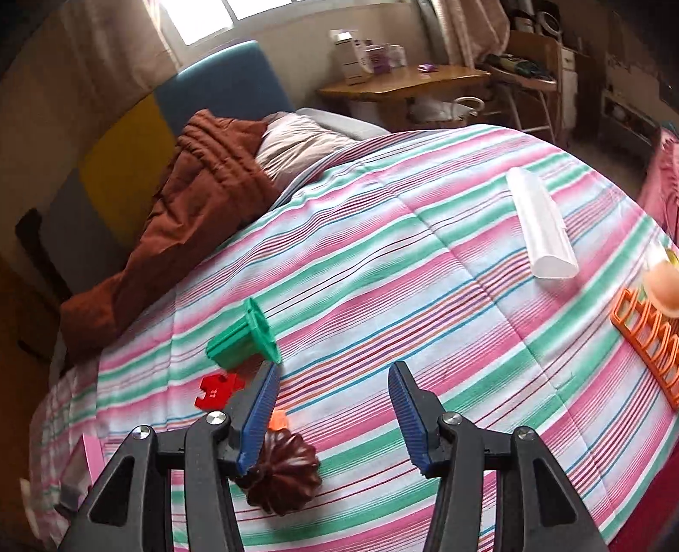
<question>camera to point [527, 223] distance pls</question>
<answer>Roughly 210 mm.</answer>
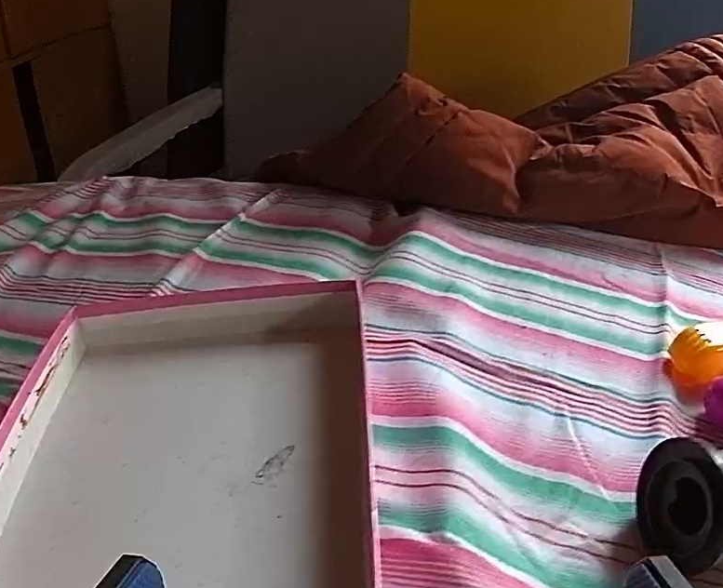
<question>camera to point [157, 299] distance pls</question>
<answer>Roughly 339 mm.</answer>
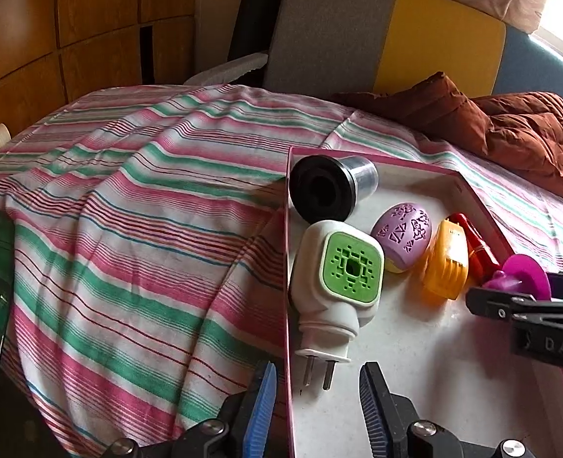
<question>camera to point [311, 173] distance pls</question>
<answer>Roughly 228 mm.</answer>
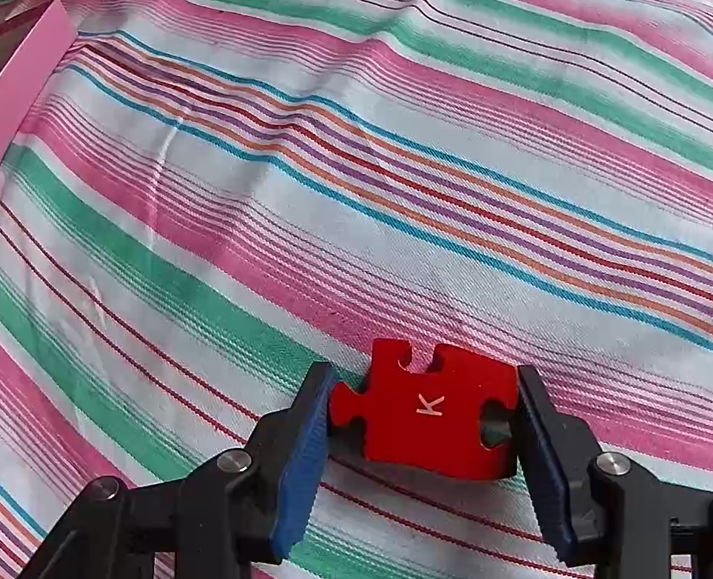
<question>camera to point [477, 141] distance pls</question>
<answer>Roughly 148 mm.</answer>
